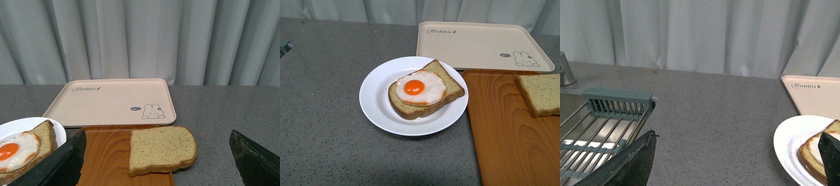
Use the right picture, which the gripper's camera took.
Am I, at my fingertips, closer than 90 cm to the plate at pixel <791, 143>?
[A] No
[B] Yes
B
